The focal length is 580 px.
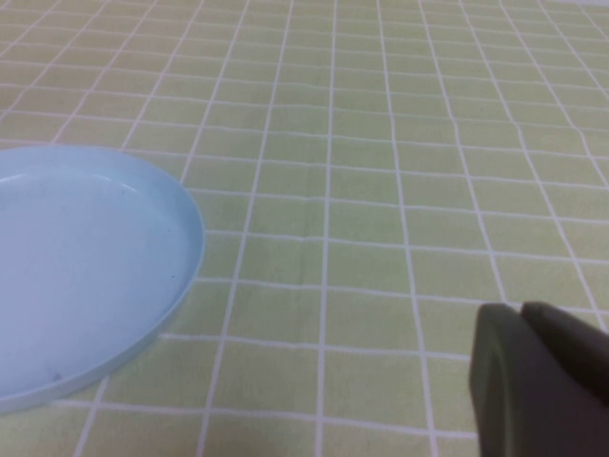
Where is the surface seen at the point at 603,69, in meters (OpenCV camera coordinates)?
(0.293, -0.167, 0.566)

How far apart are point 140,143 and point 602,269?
0.318 meters

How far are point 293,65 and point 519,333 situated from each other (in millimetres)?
465

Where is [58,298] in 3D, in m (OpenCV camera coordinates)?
(-0.128, 0.030, 0.306)

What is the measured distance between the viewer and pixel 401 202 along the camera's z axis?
38.8 centimetres

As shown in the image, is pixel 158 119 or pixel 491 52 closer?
pixel 158 119

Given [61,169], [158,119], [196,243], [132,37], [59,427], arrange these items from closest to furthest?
[59,427] → [196,243] → [61,169] → [158,119] → [132,37]

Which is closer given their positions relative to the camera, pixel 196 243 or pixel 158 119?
pixel 196 243

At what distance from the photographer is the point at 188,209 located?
34.8 cm

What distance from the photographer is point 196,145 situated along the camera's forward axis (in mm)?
422

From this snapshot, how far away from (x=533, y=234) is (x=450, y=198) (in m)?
0.058

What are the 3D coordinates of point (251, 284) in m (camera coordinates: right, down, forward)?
(-0.029, 0.024, 0.323)

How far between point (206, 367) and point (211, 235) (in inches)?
3.76

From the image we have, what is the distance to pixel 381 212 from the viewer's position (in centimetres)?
37.9

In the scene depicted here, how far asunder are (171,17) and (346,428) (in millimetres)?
473

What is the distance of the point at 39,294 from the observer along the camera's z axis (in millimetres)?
307

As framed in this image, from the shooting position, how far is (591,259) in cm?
35.8

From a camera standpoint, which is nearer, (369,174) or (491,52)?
(369,174)

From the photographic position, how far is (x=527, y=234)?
37.1cm

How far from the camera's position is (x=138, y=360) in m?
0.280

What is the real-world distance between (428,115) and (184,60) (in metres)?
0.221

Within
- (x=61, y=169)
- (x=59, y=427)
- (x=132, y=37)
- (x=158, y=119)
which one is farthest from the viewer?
(x=132, y=37)

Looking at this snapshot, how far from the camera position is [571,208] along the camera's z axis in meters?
0.395
